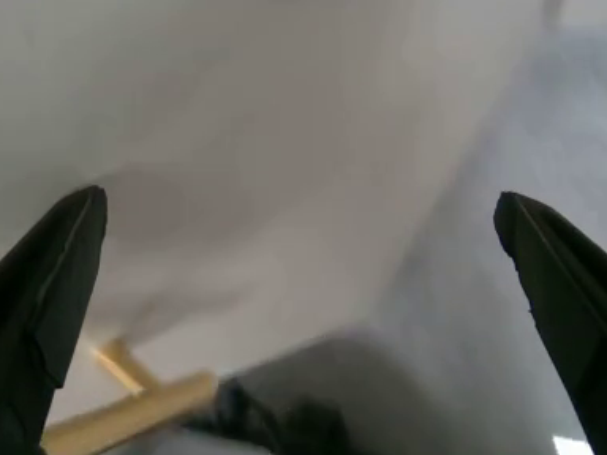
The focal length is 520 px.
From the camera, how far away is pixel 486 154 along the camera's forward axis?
70.3 cm

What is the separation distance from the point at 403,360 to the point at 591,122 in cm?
38.6

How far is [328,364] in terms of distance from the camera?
0.736m

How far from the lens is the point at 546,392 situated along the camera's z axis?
64.4cm

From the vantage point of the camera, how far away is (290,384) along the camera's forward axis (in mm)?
752

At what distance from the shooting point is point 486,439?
66.3 centimetres

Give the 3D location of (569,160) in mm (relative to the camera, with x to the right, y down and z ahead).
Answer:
(335, -85, 673)

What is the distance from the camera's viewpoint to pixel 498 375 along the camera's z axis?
663 millimetres

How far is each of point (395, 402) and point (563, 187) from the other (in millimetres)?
351

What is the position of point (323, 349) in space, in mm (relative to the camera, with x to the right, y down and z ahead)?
(27, 173, 743)

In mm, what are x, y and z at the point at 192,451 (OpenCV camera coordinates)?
(-118, 236, 544)

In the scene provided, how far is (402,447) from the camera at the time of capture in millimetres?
697

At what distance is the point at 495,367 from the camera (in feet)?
2.182

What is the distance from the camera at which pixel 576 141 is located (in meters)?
0.674

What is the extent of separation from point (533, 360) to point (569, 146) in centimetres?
27.3
